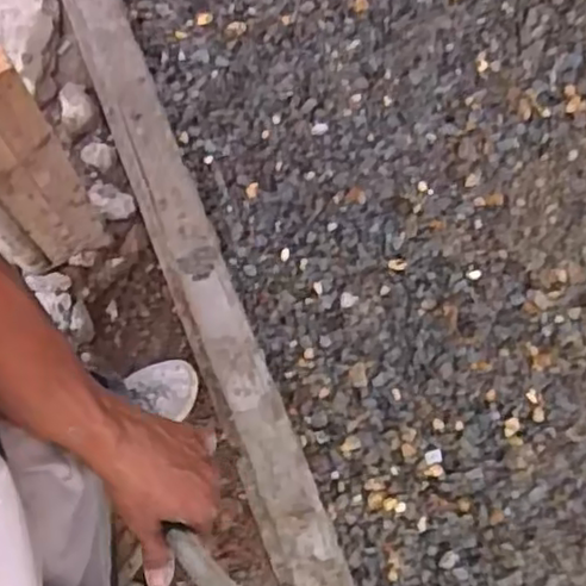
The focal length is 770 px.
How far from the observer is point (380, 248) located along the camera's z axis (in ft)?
4.08

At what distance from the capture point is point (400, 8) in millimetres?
1299

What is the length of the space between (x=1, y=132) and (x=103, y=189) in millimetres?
484

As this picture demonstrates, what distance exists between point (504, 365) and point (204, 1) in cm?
76.9

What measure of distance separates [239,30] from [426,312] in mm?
555

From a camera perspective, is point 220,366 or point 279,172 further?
point 279,172

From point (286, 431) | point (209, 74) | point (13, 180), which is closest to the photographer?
point (13, 180)

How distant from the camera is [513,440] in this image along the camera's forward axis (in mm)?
1157

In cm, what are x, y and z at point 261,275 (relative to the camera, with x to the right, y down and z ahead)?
(-5.1, -2.7, 122.2)

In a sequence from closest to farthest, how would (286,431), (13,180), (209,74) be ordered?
(13,180), (286,431), (209,74)

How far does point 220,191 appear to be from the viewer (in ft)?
4.14

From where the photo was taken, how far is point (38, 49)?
1.44 metres

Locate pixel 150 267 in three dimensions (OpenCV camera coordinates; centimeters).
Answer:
(-25.8, -4.6, 138.2)

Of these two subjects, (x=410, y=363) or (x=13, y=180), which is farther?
(x=410, y=363)

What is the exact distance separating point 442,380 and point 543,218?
1.013ft

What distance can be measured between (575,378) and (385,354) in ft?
0.94

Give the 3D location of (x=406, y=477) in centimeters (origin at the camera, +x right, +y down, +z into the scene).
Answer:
(16.3, 26.7, 113.4)

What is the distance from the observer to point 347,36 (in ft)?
4.25

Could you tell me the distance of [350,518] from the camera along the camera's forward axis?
43.97 inches

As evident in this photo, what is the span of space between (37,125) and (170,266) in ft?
1.06

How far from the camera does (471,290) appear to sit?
1236 mm

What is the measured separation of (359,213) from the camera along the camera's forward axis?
125.4 centimetres
